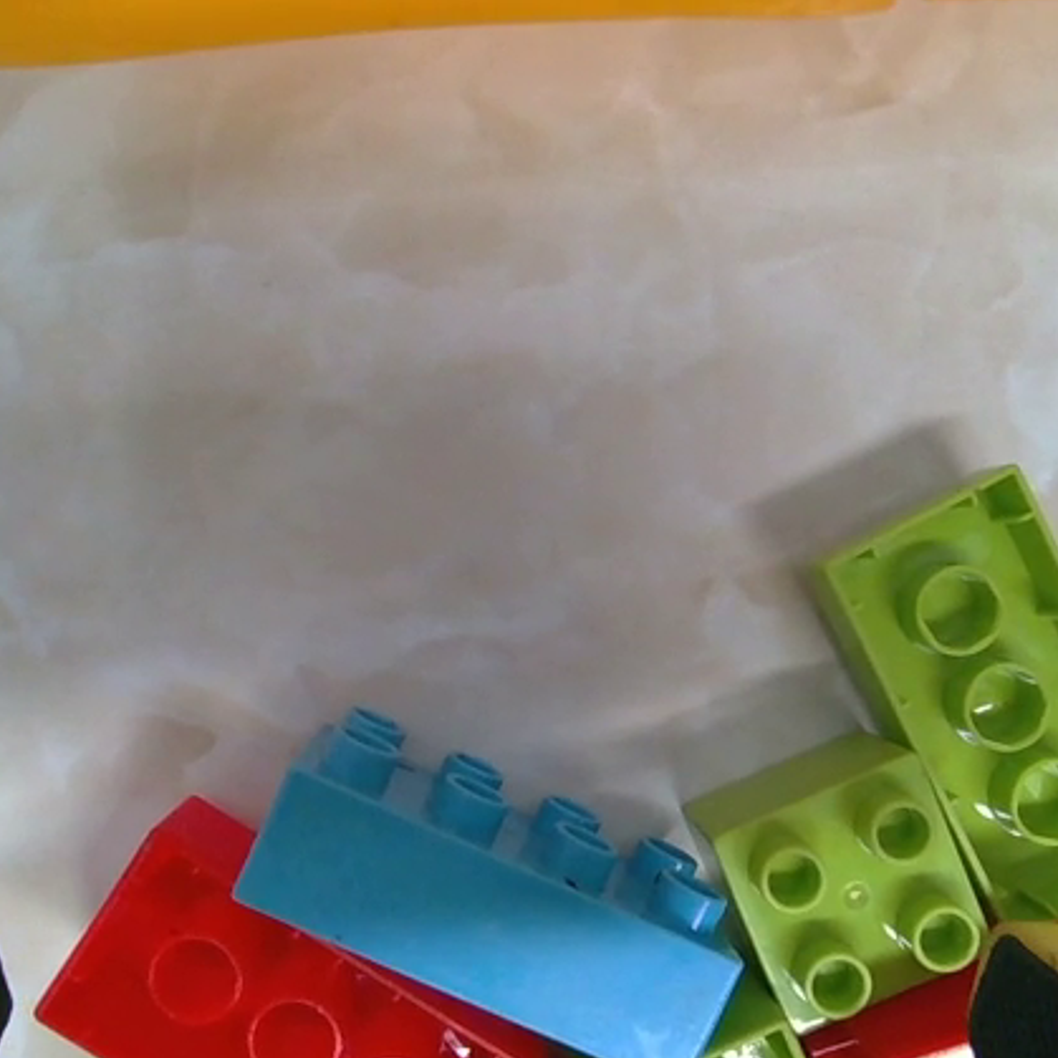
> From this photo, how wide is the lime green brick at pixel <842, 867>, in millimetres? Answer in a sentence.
The real width of the lime green brick at pixel <842, 867> is roughly 31 mm.
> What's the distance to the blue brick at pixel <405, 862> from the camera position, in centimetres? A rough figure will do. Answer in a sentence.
The blue brick at pixel <405, 862> sits 12 cm from the camera.
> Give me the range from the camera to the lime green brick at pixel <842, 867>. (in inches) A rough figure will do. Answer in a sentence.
Along the camera's viewing axis, the lime green brick at pixel <842, 867> is 5 in out.
